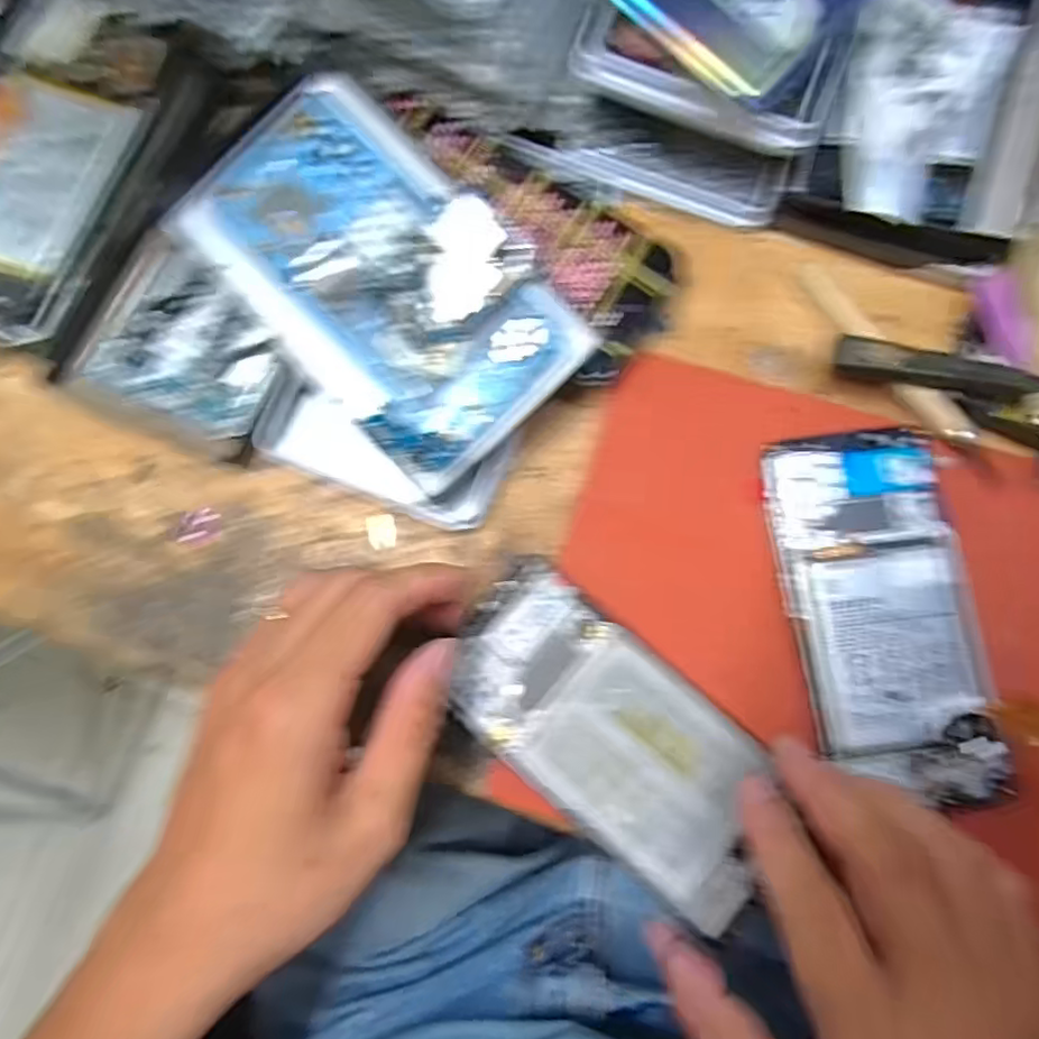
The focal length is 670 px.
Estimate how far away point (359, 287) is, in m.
0.27
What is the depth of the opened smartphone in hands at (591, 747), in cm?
26.8
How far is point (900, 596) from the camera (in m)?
0.27
